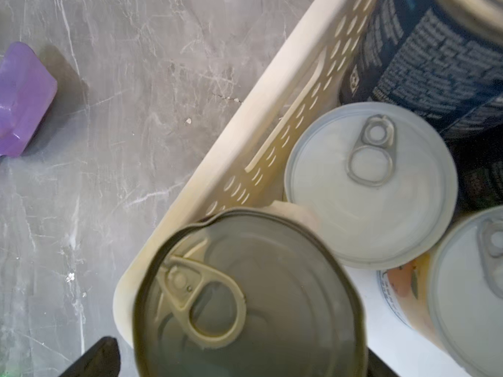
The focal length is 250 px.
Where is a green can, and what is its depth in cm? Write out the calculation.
Location: (250, 342)
Endpoints: (133, 318), (363, 318)
Size in pixels = 363 − 133 = 230 px
True size ≈ 7.4 cm
Distance from the camera = focal length × true size / size in pixels = 250 × 7.4 / 230 = 8.0 cm
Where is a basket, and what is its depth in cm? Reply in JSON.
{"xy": [237, 177], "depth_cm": 13.3}
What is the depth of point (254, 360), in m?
0.076
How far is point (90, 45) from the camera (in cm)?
23.5
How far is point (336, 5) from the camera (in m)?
0.108
